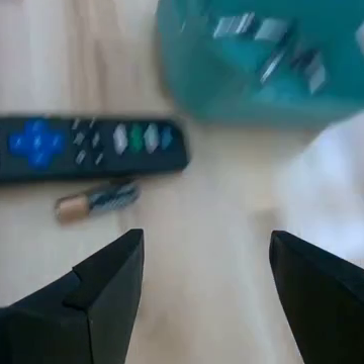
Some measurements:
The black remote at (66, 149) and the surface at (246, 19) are 23.5 cm apart.
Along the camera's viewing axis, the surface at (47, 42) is 23.6 cm out.
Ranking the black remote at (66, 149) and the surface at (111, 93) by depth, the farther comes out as the surface at (111, 93).
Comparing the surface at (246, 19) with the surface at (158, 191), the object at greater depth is the surface at (246, 19).
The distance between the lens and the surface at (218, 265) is 22.5 cm.
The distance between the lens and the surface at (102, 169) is 19.6 cm.
